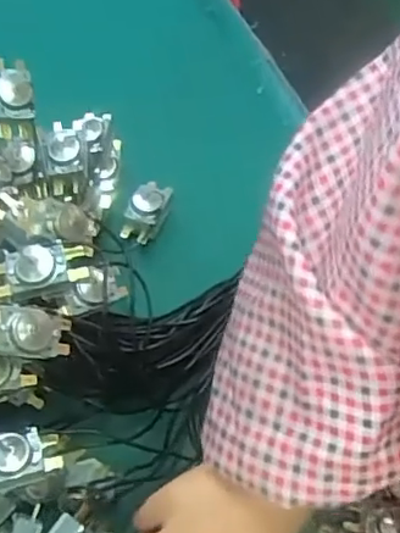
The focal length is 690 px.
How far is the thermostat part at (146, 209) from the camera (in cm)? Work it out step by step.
Edge pixels: (156, 182), (135, 242)
True span ≈ 5.1 cm
Apparent span = sqrt((156 - 135)^2 + (242 - 182)^2) = 64 px
Distance from the camera = focal length * true span / apparent span = 690 * 5.1 / 64 = 55.0 cm
